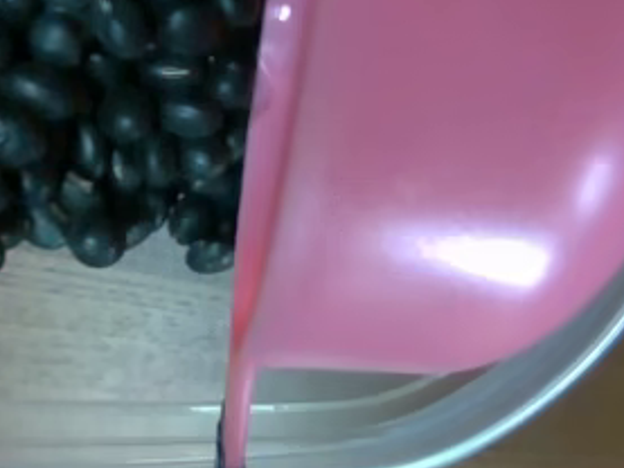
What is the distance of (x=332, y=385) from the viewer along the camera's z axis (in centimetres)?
21.0

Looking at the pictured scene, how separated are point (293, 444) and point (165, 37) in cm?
14.8

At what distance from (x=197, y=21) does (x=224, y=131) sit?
0.018 meters

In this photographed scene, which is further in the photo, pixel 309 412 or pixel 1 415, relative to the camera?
pixel 309 412

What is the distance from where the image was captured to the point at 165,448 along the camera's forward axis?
193mm

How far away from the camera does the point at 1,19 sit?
0.093m

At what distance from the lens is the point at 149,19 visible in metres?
0.099

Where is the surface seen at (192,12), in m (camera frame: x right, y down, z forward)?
(-0.016, -0.030, 0.098)

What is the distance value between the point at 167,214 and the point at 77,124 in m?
0.021

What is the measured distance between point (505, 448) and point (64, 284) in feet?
0.625

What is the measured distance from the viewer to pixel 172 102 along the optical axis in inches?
4.15

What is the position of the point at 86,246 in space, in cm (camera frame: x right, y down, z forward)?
(-3.5, 0.2, 11.1)

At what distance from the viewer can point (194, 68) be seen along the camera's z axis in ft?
0.339

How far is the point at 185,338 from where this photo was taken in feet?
0.580

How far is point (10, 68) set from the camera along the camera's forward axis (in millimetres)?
95
